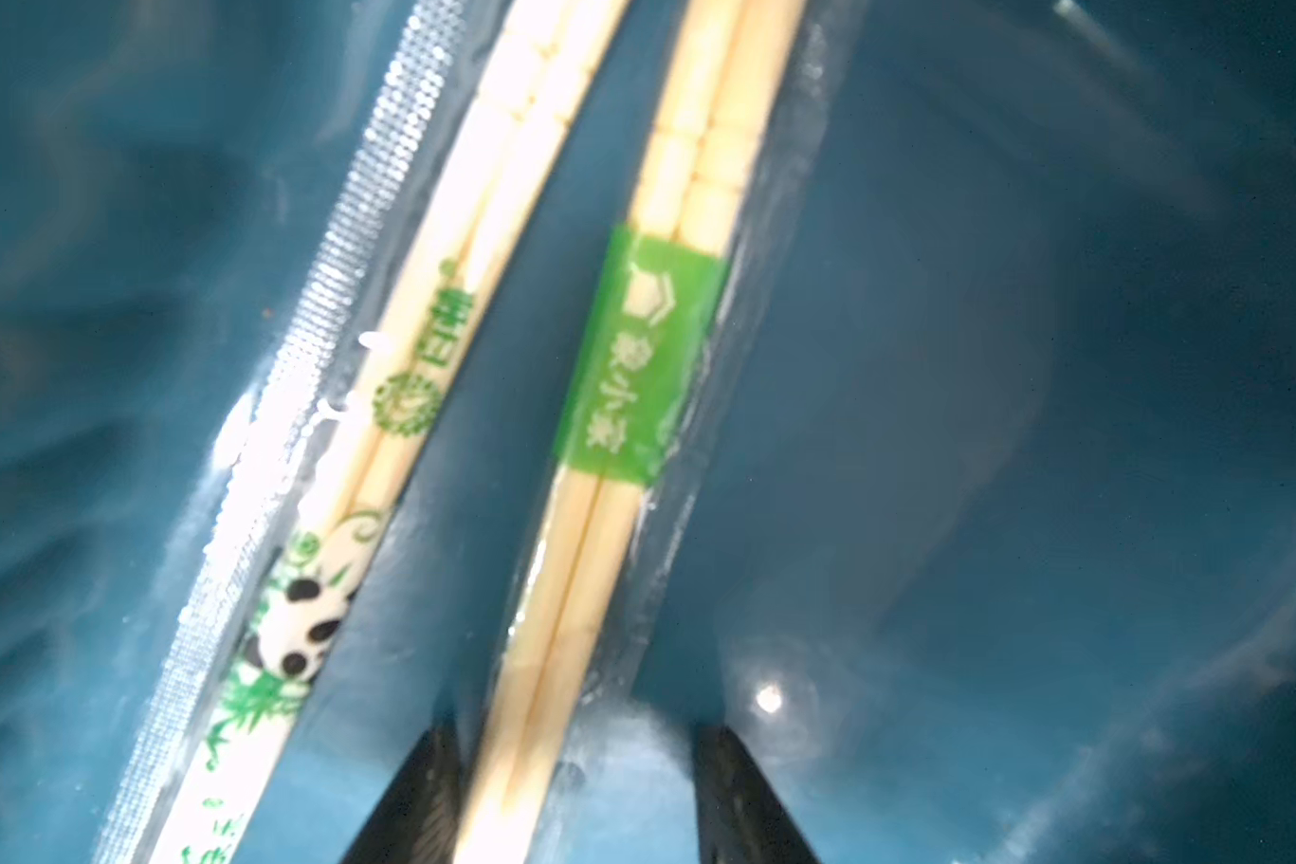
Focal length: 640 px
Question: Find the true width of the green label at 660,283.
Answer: I'd say 1.3 centimetres.

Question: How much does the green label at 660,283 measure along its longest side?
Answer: Roughly 2.7 centimetres.

